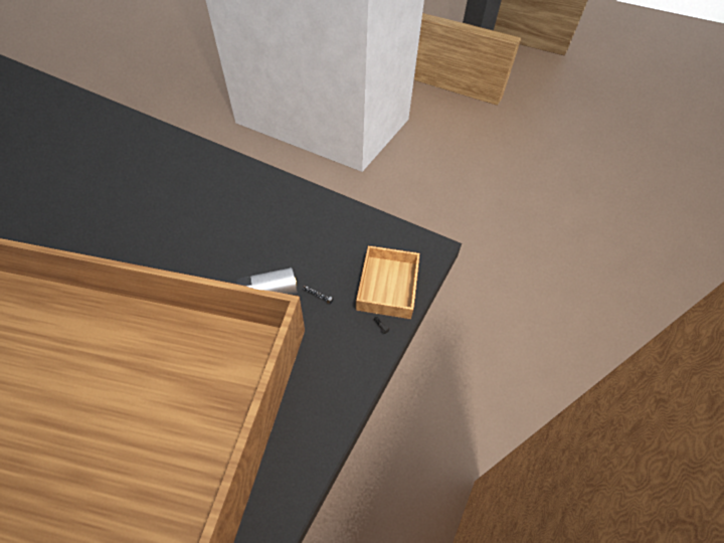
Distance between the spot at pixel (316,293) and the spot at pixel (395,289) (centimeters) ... 9.2cm
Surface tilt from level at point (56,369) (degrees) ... 0°
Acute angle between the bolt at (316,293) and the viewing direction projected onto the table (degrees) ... 63°
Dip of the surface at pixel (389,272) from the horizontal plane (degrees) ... 0°
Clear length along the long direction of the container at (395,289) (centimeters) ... 7.5cm
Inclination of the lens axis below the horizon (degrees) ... 53°
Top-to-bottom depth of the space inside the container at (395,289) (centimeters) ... 1.8cm
